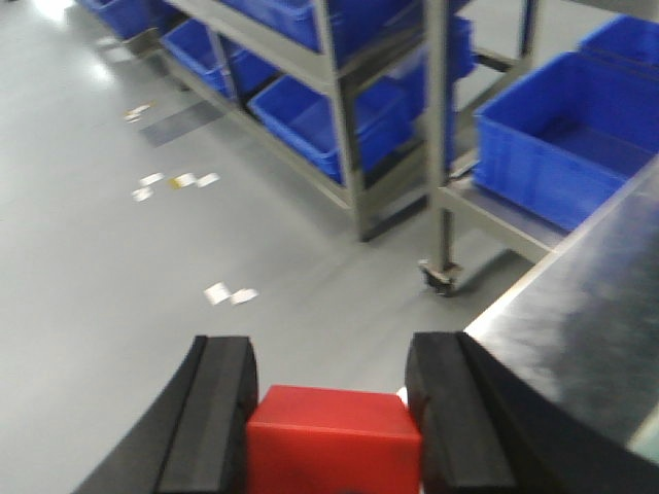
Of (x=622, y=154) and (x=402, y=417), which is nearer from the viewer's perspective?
(x=402, y=417)

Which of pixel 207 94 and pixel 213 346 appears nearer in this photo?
pixel 213 346

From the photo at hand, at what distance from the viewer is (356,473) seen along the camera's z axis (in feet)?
0.32

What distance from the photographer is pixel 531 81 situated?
105.6 centimetres

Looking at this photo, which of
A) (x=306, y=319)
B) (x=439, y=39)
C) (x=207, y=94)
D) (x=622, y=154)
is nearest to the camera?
(x=439, y=39)

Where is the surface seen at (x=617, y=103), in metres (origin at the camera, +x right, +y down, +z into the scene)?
(0.601, -0.262, 1.068)

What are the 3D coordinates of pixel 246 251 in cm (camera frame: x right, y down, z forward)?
(-25.0, 7.0, 154.0)

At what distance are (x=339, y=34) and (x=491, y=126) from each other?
0.37m

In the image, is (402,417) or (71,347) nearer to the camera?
(402,417)

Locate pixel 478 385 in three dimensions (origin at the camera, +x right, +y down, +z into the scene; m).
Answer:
(0.028, 0.029, 0.094)

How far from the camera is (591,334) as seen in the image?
0.38 meters

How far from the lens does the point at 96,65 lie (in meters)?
2.57

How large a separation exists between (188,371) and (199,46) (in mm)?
2163

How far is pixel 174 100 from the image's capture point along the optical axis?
7.321 ft

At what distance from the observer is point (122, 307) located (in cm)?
144.8

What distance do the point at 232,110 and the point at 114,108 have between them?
0.76 metres

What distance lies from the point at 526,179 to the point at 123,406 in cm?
105.5

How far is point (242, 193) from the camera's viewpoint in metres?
1.73

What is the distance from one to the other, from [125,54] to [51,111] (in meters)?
0.54

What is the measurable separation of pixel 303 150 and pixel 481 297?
0.64 m

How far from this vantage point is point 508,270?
137.3 centimetres

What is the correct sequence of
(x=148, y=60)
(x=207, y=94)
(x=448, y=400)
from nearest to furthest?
1. (x=448, y=400)
2. (x=207, y=94)
3. (x=148, y=60)

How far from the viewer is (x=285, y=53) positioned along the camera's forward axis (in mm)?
1254
